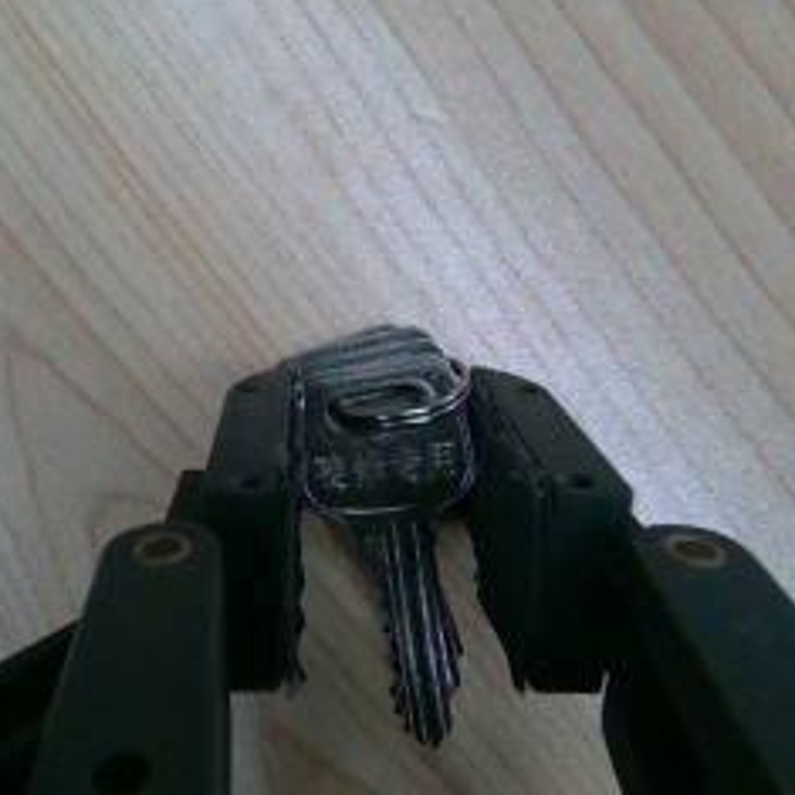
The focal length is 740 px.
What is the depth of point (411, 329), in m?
0.094
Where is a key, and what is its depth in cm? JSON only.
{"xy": [387, 455], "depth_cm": 8.5}
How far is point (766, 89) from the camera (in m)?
0.115
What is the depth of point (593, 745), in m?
0.109
